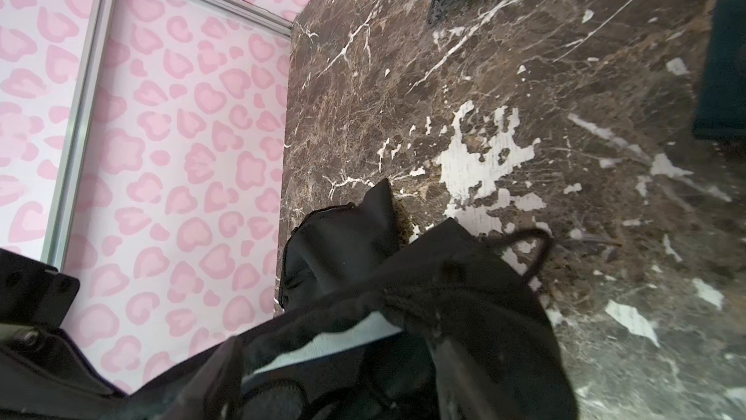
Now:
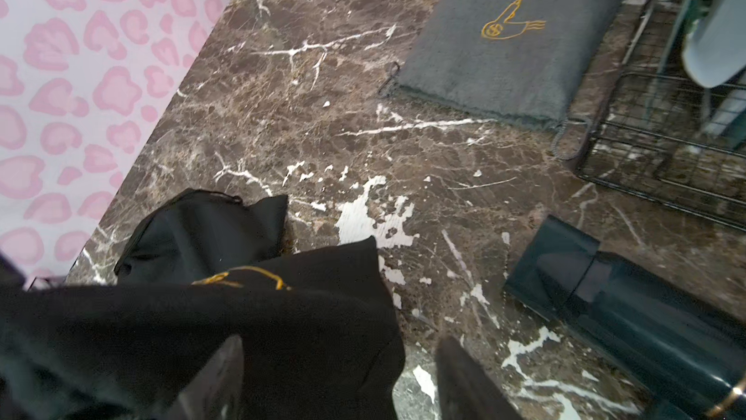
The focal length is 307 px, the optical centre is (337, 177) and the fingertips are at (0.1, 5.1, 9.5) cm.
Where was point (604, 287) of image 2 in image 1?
out of view
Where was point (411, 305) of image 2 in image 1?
[566, 227]
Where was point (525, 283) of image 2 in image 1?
[729, 108]
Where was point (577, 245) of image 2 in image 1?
out of view
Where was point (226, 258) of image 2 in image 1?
[348, 260]
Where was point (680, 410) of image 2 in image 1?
out of view
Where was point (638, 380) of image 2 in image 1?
out of view
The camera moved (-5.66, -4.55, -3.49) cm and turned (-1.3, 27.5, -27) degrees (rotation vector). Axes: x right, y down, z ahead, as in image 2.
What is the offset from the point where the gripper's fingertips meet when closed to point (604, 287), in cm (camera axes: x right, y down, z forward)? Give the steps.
Match in image 1: out of view, so can't triangulate
Estimated depth ≈ 20.9 cm
Right of the camera ≈ 18.3 cm
Down from the camera ≈ 7.0 cm
From the fingertips = (right, down, depth) - fingertips = (18.3, 7.0, 20.9) - (0.1, 5.1, 9.5) = (18.2, 1.9, 11.4) cm
If I closed now, would that point be between the fingertips? no
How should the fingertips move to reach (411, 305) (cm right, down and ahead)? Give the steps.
Match in image 1: (566, 227)
Lens distortion: small
Corrected for the turn = (566, 227) rotated by (1.3, -27.5, 27) degrees = (355, 263)
Parallax in x = 355 - 411 = -56 px
Pixels from centre = 355 - 337 = 18 px
Depth = (focal length * move right - pixels from centre * move ahead) / parallax = (307 * (-5.66) - 18 * (-3.49)) / (-56) = (-1737.62 - (-62.82)) / (-56) = -1674.8 / (-56) = 29.9 cm
Right of the camera ≈ 7.3 cm
Down from the camera ≈ 11.7 cm
From the fingertips = (right, down, depth) - fingertips = (7.3, 11.7, 29.9) - (0.1, 5.1, 9.5) = (7.2, 6.6, 20.4) cm
If I closed now, would that point be between the fingertips? no
